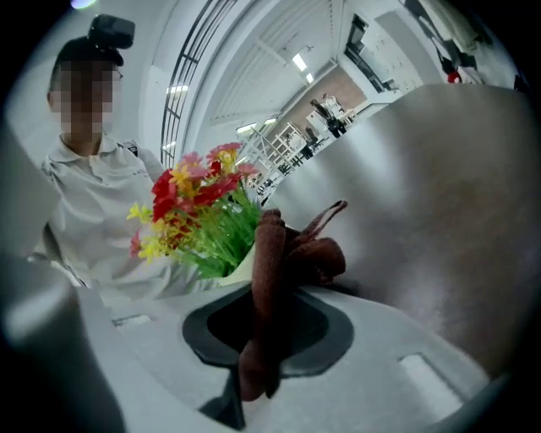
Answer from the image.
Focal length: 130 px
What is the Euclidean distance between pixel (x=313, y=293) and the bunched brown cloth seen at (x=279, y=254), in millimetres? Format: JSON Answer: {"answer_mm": 37}
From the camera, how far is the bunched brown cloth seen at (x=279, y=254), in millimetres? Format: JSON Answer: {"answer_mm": 83}
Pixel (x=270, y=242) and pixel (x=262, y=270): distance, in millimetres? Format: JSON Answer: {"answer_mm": 20}
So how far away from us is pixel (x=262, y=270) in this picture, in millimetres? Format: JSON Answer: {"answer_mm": 82}
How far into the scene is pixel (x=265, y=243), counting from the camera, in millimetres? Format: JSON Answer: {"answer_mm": 83}
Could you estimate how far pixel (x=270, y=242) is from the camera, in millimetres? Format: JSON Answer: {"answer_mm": 82}
